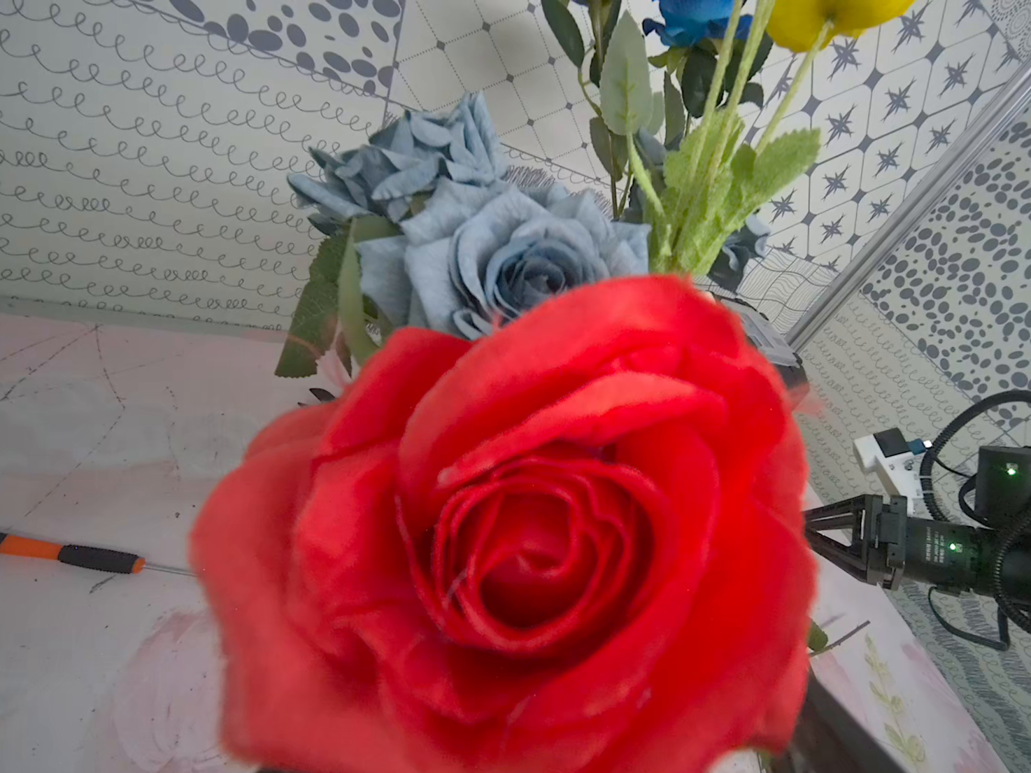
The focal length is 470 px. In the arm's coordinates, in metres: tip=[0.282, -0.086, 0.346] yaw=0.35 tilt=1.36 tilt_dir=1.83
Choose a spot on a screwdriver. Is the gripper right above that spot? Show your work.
Screwdriver: at (54, 555)
Where the gripper would land: (578, 674)
Offset right in the image: about -0.255 m
Offset up in the image: about 0.146 m
Image right, in the arm's axes = (cos(yaw), sin(yaw)) = (cos(0.35), sin(0.35)) = (0.939, 0.343)
Image up, in the arm's axes = (-sin(yaw), cos(yaw)) = (-0.343, 0.939)
Move = offset right * image right + offset up * image up = -0.255 * (0.939, 0.343) + 0.146 * (-0.343, 0.939) = (-0.290, 0.050) m
Goal = tip + move = (0.282, -0.086) + (-0.290, 0.050) = (-0.008, -0.036) m
Length of the move = sqrt((-0.290)^2 + 0.050^2) = 0.294 m
Lined up (within 0.02 m)? 0.294 >= 0.02, so no
